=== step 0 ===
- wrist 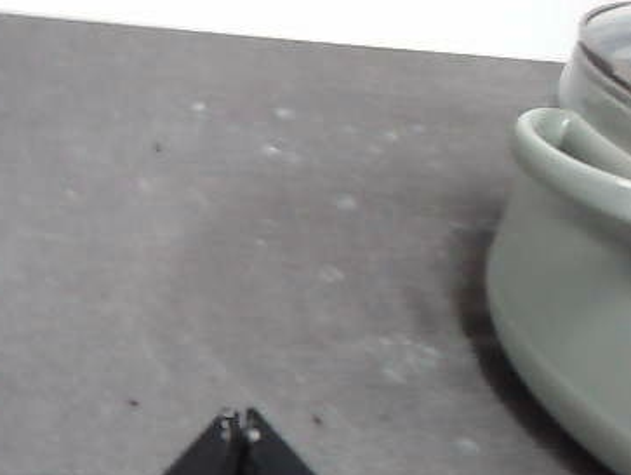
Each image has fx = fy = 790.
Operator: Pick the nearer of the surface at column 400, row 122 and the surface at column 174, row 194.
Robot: The surface at column 174, row 194.
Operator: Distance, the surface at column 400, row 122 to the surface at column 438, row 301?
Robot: ~9.7 in.
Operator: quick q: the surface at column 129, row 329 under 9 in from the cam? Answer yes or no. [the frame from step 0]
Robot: No.
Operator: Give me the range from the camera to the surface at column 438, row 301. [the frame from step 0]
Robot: ~15.9 in.
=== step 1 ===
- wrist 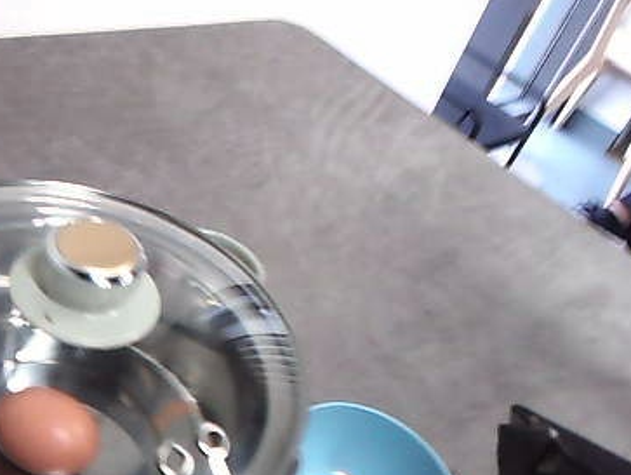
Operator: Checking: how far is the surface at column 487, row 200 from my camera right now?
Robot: ~38.1 in.
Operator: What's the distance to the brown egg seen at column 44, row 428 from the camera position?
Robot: ~15.5 in.
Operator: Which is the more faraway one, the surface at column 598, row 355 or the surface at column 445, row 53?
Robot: The surface at column 445, row 53.
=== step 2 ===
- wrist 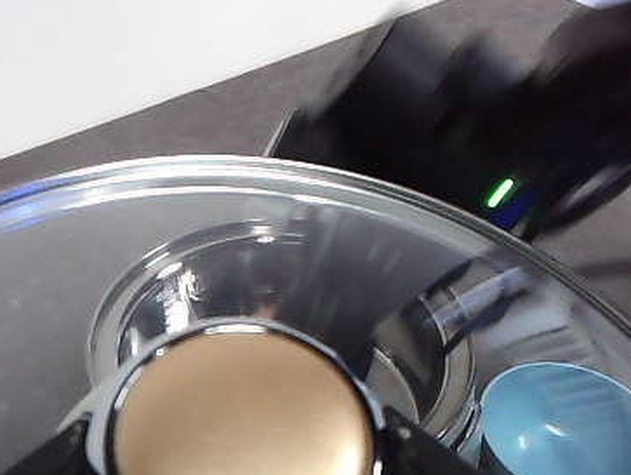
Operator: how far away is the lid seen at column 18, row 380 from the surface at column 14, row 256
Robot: ~1.2 in.
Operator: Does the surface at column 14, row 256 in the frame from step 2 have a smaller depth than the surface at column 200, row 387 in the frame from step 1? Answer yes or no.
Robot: Yes.
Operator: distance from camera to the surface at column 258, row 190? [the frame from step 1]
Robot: ~31.7 in.
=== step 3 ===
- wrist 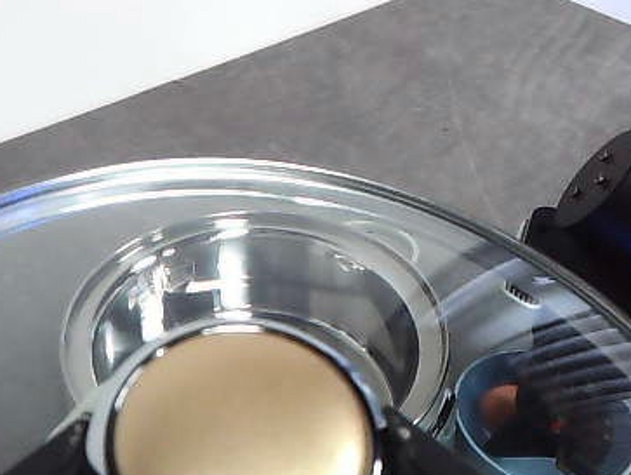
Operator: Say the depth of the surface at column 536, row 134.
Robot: ~35.2 in.
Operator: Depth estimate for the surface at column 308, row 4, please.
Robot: ~42.8 in.
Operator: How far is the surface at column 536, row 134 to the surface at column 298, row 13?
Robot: ~14.9 in.
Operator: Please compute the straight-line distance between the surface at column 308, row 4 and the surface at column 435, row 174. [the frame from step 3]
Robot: ~14.8 in.
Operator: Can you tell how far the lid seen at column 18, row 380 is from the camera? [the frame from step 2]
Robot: ~7.3 in.
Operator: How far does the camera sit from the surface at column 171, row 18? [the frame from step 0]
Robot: ~30.3 in.
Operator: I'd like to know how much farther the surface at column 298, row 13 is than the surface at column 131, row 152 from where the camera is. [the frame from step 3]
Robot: ~8.3 in.
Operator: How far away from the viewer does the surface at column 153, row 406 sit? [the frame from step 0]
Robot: ~11.9 in.
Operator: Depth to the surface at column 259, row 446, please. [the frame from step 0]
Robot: ~4.4 in.
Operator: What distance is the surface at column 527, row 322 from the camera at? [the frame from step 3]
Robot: ~8.0 in.
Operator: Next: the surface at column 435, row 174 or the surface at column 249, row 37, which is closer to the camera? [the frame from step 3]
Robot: The surface at column 435, row 174.
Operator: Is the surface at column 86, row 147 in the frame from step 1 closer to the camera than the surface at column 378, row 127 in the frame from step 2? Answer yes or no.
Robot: No.
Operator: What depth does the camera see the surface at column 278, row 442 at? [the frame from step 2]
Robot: ~4.0 in.
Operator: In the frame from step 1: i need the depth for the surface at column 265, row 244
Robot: ~29.0 in.
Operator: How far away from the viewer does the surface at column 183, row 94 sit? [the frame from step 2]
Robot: ~39.3 in.
